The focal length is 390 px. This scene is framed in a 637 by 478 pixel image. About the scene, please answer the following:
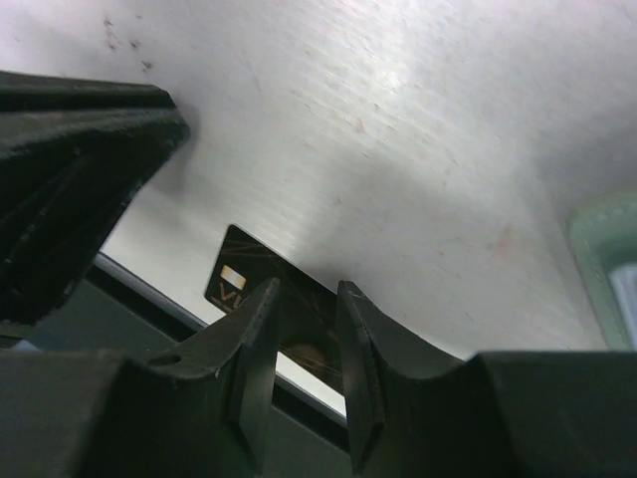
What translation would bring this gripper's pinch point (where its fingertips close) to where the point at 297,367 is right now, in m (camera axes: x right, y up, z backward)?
(-0.006, -0.044, -0.040)

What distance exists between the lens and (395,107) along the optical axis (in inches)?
4.23

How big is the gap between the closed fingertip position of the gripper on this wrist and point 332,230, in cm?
2.5

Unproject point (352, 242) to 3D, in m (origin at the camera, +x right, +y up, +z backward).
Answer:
(0.013, -0.002, -0.137)

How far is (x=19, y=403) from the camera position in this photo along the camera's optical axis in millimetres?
30

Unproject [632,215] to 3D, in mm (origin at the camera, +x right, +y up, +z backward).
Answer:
(66, 5, -80)

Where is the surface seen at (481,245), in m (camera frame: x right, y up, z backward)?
(0.050, -0.002, -0.118)

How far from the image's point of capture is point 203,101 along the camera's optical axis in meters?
0.133

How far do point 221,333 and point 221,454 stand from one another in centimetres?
2.9

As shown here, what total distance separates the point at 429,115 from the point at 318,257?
0.066m

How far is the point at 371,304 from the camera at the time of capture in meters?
0.114

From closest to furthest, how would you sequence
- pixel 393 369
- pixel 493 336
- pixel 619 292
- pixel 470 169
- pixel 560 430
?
1. pixel 560 430
2. pixel 393 369
3. pixel 619 292
4. pixel 470 169
5. pixel 493 336

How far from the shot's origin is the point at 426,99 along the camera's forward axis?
0.103 m

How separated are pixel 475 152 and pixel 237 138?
7.7cm

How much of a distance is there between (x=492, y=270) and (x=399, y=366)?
0.223 ft

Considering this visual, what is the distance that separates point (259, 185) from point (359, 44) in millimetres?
60

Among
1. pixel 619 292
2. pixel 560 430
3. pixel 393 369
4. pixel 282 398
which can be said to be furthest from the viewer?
pixel 282 398

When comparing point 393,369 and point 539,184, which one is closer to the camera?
point 393,369

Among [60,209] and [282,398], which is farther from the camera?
[282,398]

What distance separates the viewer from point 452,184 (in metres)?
0.112

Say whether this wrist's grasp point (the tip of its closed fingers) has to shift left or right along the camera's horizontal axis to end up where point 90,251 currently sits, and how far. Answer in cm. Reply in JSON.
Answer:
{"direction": "left", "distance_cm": 7.0}

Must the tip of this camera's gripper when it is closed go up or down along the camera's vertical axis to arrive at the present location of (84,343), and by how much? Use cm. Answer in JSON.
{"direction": "down", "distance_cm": 5.8}

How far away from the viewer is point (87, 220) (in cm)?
12.4

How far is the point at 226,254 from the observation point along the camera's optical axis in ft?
0.553

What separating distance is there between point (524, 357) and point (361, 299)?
0.085 meters

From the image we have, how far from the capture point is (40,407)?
0.030 metres

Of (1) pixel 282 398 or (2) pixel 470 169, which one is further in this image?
(1) pixel 282 398
